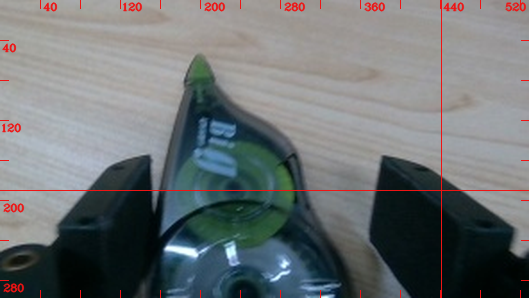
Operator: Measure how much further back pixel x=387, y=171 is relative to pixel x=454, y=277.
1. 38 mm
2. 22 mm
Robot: 2
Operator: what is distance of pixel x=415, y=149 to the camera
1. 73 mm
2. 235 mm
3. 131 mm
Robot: 3
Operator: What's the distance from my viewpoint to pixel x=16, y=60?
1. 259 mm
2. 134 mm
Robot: 2
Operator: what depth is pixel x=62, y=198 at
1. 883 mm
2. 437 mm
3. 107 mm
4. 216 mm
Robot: 3
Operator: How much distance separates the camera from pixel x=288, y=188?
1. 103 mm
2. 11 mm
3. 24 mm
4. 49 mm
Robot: 1
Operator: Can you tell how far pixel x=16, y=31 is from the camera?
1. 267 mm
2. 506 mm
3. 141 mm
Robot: 3
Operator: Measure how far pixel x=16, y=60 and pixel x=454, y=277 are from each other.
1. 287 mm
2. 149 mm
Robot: 2
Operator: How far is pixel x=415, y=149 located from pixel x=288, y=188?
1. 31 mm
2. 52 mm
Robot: 2
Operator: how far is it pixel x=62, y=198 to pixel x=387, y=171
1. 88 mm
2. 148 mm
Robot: 1
